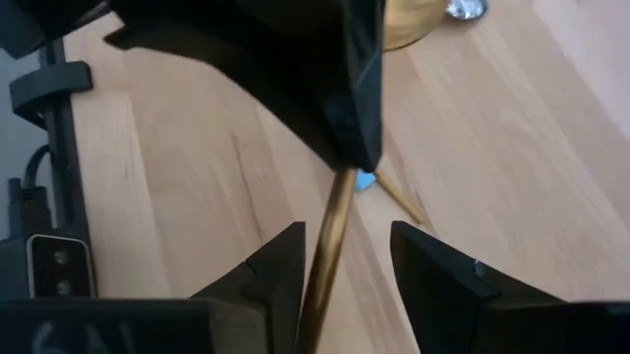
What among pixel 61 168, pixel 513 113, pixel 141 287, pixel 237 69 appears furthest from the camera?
pixel 513 113

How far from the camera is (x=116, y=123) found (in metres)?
0.245

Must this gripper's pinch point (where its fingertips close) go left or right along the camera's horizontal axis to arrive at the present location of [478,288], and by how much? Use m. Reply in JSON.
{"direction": "right", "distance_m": 0.021}

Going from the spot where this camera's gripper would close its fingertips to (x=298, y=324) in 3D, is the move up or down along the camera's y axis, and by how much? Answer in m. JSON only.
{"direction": "down", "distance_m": 0.024}

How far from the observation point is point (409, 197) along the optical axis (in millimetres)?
235

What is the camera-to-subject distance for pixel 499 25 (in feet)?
0.957

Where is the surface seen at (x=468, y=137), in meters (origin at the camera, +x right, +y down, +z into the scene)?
(0.119, -0.033, 0.253)

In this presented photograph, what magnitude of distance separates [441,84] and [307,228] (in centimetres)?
16.6

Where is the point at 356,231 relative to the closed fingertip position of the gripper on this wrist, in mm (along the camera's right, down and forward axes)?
(16, 19, 116)

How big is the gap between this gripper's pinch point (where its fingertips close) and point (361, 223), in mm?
121

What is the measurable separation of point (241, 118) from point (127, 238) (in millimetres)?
118

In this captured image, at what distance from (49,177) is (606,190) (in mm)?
417

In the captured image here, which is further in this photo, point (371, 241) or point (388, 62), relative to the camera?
point (388, 62)

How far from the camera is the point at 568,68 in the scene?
0.279 meters

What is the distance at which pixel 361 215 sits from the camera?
229 mm

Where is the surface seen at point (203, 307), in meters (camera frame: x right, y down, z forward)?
(-0.013, 0.014, 0.034)

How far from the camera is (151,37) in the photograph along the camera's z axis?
0.245 feet

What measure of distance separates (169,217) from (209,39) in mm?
179

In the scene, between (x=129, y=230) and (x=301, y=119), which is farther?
(x=129, y=230)

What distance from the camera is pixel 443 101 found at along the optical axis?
26.3 centimetres

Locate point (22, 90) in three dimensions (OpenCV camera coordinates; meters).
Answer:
(-0.229, -0.068, 0.242)

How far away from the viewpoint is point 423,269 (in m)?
0.080

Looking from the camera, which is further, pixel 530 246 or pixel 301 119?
pixel 530 246

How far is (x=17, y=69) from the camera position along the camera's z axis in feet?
0.831

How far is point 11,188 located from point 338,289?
209 mm

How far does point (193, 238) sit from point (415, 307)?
0.175 meters

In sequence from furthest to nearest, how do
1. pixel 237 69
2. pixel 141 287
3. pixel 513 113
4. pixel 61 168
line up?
pixel 513 113 > pixel 61 168 > pixel 141 287 > pixel 237 69
